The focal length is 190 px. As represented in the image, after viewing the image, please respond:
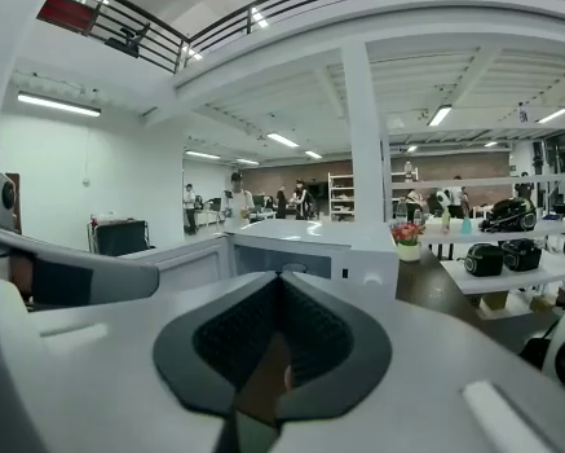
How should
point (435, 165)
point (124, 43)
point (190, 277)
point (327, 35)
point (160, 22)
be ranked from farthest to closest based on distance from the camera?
point (435, 165) > point (160, 22) > point (124, 43) > point (327, 35) > point (190, 277)

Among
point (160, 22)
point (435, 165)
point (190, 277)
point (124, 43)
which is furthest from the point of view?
point (435, 165)

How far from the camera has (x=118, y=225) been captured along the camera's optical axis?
2.383m

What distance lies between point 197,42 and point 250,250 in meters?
3.540

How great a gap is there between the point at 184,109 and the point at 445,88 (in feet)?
12.502

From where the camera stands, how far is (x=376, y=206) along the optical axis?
1.312 m

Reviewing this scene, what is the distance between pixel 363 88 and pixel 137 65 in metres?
2.690

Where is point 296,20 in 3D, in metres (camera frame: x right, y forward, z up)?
(0.130, 1.134, 1.773)

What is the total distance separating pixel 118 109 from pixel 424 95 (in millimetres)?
5027

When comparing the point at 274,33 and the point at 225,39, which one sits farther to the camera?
the point at 225,39

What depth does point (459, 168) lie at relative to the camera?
3.982 m

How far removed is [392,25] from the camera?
35.82 inches

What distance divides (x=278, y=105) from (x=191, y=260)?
3.154 metres

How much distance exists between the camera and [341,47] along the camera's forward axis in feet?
3.720

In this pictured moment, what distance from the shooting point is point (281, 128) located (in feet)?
13.225

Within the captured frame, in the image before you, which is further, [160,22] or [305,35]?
[160,22]

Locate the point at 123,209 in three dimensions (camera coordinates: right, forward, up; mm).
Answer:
(-2707, 2831, 185)

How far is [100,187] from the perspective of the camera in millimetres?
2410

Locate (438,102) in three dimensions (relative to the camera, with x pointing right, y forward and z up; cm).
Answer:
(263.3, 231.5, 190.5)

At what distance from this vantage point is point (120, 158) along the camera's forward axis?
2642 millimetres

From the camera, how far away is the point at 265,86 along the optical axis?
219.2 centimetres

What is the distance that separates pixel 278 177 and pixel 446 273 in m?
5.167

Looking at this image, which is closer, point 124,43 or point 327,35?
point 327,35
